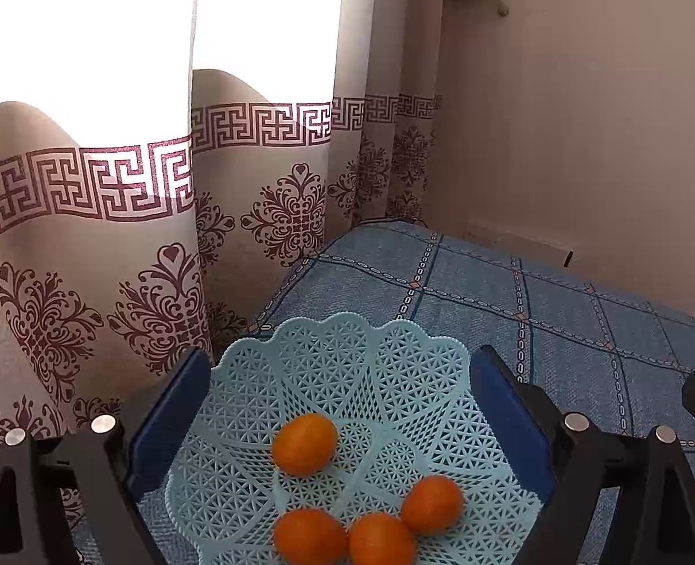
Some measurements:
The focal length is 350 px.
The segment joining the patterned curtain at pixel (53, 280) and the blue checked cloth at pixel (570, 326) has a length of 21 inches.
Between the blue checked cloth at pixel (570, 326) and the patterned curtain at pixel (53, 280), the more distant from the lens is the blue checked cloth.
The depth of the spot at pixel (219, 473) is 7 inches.
